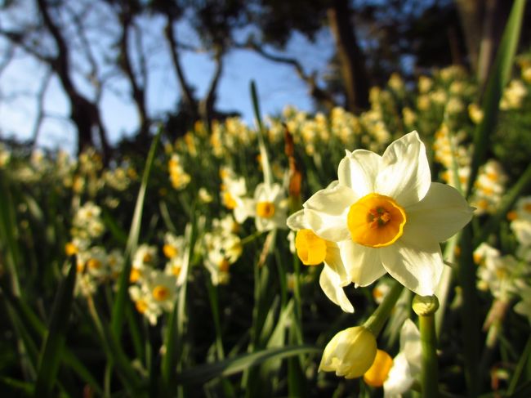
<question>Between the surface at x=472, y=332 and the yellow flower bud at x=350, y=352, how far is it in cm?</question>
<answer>6.0 centimetres</answer>
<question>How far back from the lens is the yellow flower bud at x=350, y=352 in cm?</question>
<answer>12.6 centimetres</answer>
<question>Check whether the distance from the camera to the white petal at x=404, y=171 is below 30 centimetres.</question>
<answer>yes</answer>
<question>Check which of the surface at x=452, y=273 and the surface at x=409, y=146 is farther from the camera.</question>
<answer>the surface at x=452, y=273</answer>
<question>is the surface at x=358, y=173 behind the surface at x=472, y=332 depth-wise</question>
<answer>no</answer>
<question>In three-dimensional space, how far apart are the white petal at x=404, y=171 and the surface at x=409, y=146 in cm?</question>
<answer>0.6 centimetres</answer>
